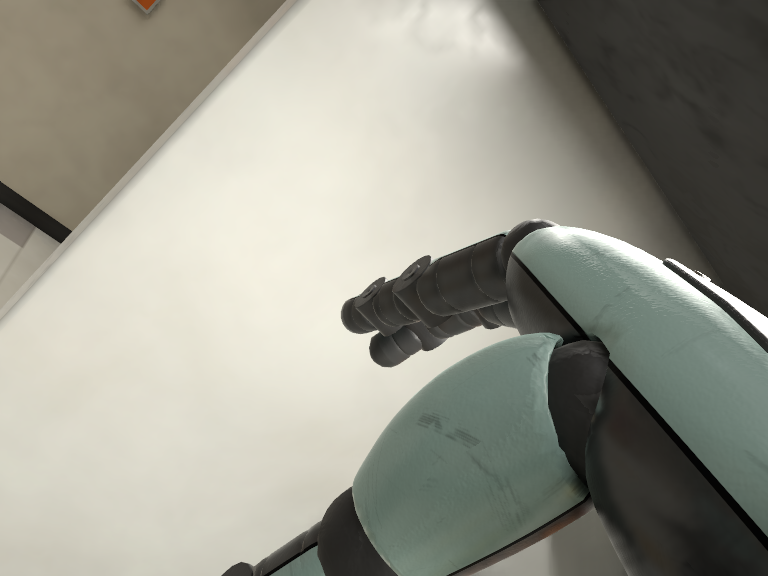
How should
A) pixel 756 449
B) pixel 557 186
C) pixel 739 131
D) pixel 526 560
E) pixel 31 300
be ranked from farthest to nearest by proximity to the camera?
pixel 526 560 > pixel 557 186 > pixel 31 300 > pixel 739 131 > pixel 756 449

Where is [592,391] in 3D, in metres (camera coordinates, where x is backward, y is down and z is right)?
(-0.074, 0.012, 0.025)

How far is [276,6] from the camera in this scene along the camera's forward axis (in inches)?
127.86

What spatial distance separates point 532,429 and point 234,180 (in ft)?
1.24

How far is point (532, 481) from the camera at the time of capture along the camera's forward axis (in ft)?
0.24

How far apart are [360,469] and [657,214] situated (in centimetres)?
50.0

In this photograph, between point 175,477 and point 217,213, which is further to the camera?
point 175,477

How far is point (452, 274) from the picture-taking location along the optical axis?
0.14m

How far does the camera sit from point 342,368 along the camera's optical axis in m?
0.51

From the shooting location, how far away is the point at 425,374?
539mm

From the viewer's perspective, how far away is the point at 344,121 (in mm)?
422

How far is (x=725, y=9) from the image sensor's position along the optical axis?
25.8 cm

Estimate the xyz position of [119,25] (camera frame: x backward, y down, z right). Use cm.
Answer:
(-310.8, -131.7, -132.7)

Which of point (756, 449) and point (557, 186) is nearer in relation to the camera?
point (756, 449)

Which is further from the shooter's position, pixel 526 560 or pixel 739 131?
pixel 526 560

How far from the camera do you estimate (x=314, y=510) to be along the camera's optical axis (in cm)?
57.8

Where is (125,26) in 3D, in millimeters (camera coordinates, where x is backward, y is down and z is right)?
(-3116, -1316, -1300)

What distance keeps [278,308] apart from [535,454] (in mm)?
411

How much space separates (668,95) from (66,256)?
0.40m

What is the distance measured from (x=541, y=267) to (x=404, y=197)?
0.36m

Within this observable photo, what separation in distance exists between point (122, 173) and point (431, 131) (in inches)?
132.92

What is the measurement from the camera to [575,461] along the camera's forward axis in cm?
7.5

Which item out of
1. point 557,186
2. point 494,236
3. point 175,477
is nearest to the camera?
point 494,236
